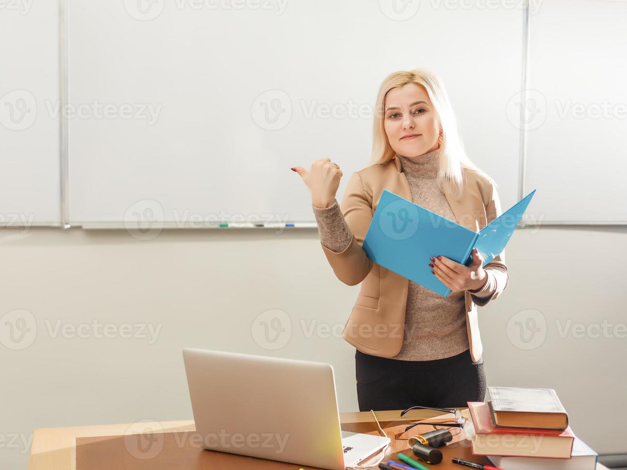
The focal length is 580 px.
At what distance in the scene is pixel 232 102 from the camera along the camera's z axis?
2.36m

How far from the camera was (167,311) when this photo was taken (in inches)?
93.3

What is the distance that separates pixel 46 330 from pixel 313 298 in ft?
3.54

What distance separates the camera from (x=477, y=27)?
253 cm

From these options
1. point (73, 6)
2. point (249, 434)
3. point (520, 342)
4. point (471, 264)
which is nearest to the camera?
point (249, 434)

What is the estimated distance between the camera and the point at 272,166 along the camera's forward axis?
7.91 ft

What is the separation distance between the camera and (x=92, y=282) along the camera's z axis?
230 centimetres

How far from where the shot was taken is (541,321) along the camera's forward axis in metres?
2.68

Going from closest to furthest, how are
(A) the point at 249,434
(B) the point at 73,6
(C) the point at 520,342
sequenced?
(A) the point at 249,434
(B) the point at 73,6
(C) the point at 520,342

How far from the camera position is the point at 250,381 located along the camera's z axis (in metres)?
1.09

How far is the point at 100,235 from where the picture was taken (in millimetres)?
2300

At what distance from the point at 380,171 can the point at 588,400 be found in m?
1.78

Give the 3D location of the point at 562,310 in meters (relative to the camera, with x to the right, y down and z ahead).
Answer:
(1.15, 0.35, 2.70)

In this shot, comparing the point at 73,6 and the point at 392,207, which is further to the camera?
the point at 73,6

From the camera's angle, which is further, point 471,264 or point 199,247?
point 199,247

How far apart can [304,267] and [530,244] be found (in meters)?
1.05

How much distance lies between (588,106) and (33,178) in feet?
7.85

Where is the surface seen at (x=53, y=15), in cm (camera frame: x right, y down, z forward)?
(-99, -84, 219)

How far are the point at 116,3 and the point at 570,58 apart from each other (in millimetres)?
1956

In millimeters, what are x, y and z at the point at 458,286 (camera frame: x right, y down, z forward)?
(346, 123, 1390)

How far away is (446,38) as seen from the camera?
2.51 metres

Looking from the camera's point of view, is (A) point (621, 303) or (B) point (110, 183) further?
(A) point (621, 303)

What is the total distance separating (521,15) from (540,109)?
16.5 inches
